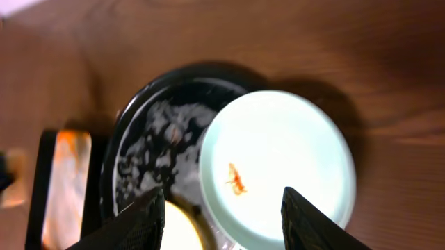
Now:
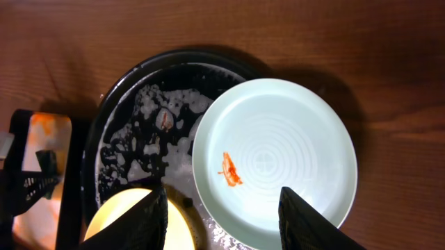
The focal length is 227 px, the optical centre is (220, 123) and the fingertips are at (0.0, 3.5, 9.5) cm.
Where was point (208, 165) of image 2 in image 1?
[215, 175]
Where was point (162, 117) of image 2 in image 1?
[172, 131]
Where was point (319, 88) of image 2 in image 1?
[317, 97]
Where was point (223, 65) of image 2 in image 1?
[226, 79]
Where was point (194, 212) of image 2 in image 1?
[203, 220]
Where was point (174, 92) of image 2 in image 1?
[182, 107]
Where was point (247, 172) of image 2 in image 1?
[252, 181]
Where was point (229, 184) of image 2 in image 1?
[235, 193]
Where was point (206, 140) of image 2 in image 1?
[212, 151]
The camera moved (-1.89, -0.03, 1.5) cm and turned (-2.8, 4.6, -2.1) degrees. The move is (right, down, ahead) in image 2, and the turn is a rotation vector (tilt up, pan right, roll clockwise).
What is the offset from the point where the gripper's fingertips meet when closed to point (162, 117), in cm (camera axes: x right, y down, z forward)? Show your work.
Match in image 1: (172, 131)
Lens distortion: small
With the camera's turn undone = (172, 131) rotated by (2.8, -4.6, 2.1) degrees = (153, 118)
Disparity in x = 153 - 162 = -9 px, too small to triangulate
Depth by eye ≈ 33.9 cm
Right of the camera = (x - centre x) · depth / focal length = (162 - 220) · 33.9 / 227 = -8.7 cm
Down from the camera = (y - centre y) · depth / focal length = (117 - 123) · 33.9 / 227 = -0.9 cm
Offset = (right, down, depth) - fingertips = (-8.7, -0.9, 33.9) - (0.0, 3.5, 9.5) = (-8.7, -4.4, 24.4) cm
Would closing now pinch that exact spot? no
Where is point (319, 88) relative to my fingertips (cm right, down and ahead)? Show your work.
Match in image 1: (317, 97)
Lens distortion: small
With the camera's turn undone = (317, 97) rotated by (2.8, -4.6, 2.1) degrees = (298, 90)
Disparity in x = 298 - 319 = -21 px
Pixels from centre = 298 - 220 = 78 px
Depth = (focal length · move right - pixels from centre · move ahead) / disparity = (227 · (-1.89) - 78 · 1.5) / (-21) = (-429.03 - 117) / (-21) = -546.03 / (-21) = 26.0 cm
Right of the camera = (x - centre x) · depth / focal length = (319 - 220) · 26.0 / 227 = 11.3 cm
Down from the camera = (y - centre y) · depth / focal length = (88 - 123) · 26.0 / 227 = -4.0 cm
Offset = (right, down, depth) - fingertips = (11.3, -4.0, 26.0) - (0.0, 3.5, 9.5) = (11.3, -7.5, 16.5) cm
Would closing now pinch that exact spot? no
